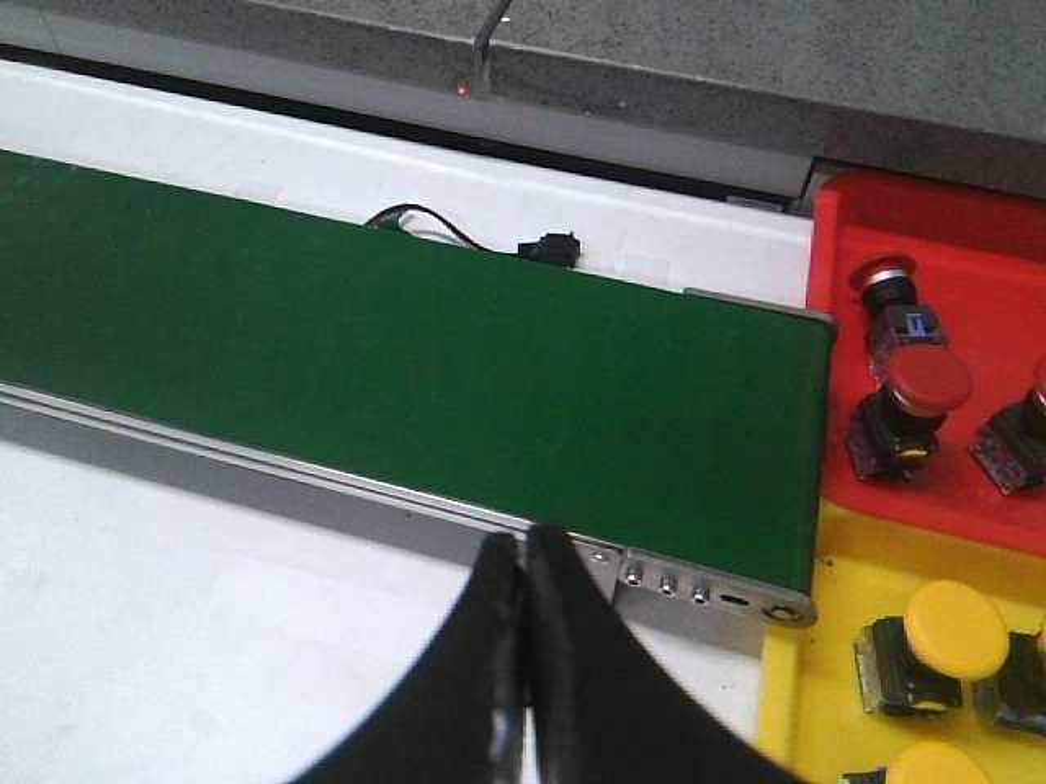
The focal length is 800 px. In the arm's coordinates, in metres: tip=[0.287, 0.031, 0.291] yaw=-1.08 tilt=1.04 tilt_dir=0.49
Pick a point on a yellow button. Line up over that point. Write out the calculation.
Yellow button: pixel (956, 632)
Where the gripper would land: below the picture
Error right in the picture ≈ 0.159 m
Error up in the picture ≈ 0.068 m
Picture right, in the arm's axes = (cos(yaw), sin(yaw)) = (cos(-1.08), sin(-1.08)) = (0.471, -0.882)
Picture up, in the arm's axes = (-sin(yaw), cos(yaw)) = (0.882, 0.471)
Move = error right × picture right + error up × picture up = 0.159 × (0.471, -0.882) + 0.068 × (0.882, 0.471) = (0.135, -0.108) m
New position = tip + move = (0.287, 0.031) + (0.135, -0.108) = (0.422, -0.077) m
Distance to move = √(0.135² + (-0.108)²) = 0.173 m
Lined up before moving (within 0.02 m)? 0.173 ≥ 0.02, so no
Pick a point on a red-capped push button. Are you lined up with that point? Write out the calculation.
Red-capped push button: pixel (927, 379)
Where the gripper would land: below the picture
Error right in the picture ≈ 0.184 m
Error up in the picture ≈ 0.186 m
Picture right, in the arm's axes = (cos(yaw), sin(yaw)) = (cos(-1.08), sin(-1.08)) = (0.471, -0.882)
Picture up, in the arm's axes = (-sin(yaw), cos(yaw)) = (0.882, 0.471)
Move = error right × picture right + error up × picture up = 0.184 × (0.471, -0.882) + 0.186 × (0.882, 0.471) = (0.251, -0.075) m
New position = tip + move = (0.287, 0.031) + (0.251, -0.075) = (0.538, -0.044) m
Distance to move = √(0.251² + (-0.075)²) = 0.262 m
Lined up (within 0.02 m)? 0.262 ≥ 0.02, so no
